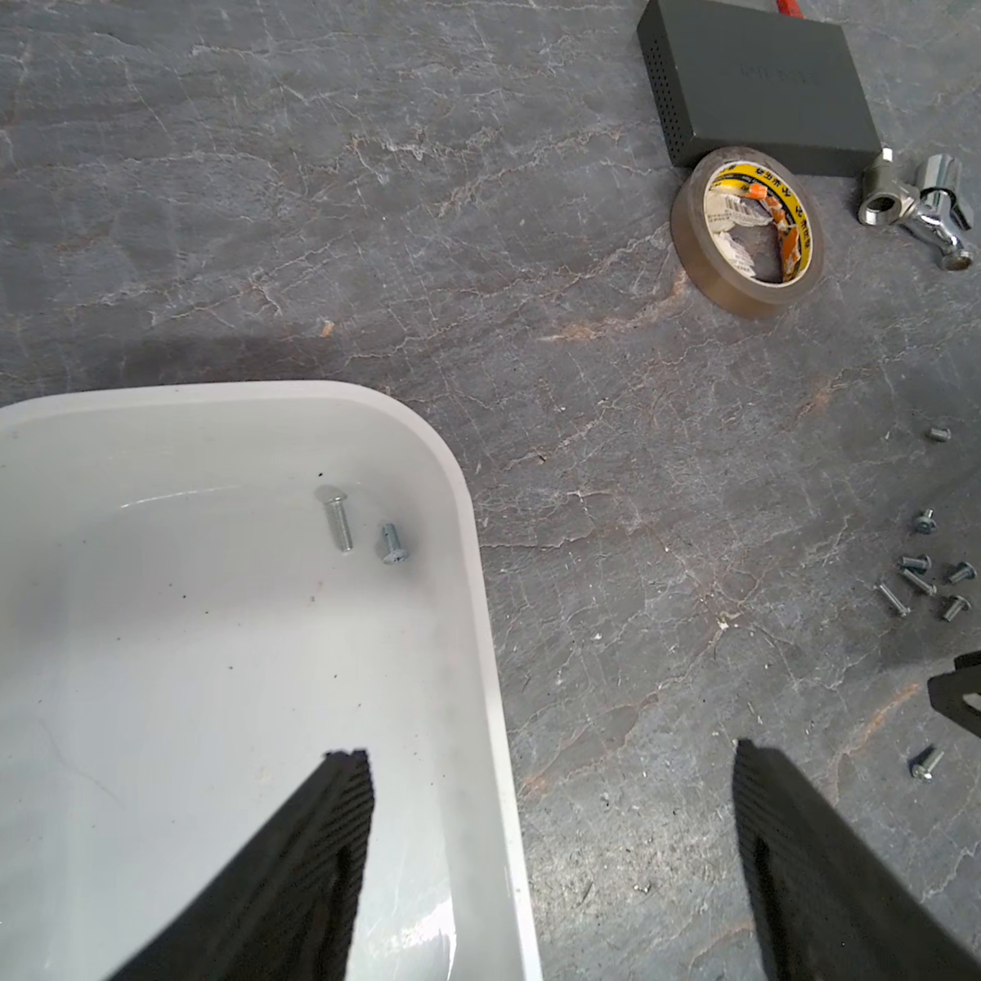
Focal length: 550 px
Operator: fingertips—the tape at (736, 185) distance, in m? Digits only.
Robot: 0.356
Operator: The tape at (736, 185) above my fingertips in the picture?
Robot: yes
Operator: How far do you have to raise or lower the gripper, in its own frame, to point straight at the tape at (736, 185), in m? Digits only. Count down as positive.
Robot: -0.086
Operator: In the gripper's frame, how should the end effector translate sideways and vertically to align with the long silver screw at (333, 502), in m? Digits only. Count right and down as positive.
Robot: (-0.090, 0.027)
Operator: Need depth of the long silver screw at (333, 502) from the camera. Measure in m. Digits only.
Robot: 0.235
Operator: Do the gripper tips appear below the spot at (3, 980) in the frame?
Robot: no
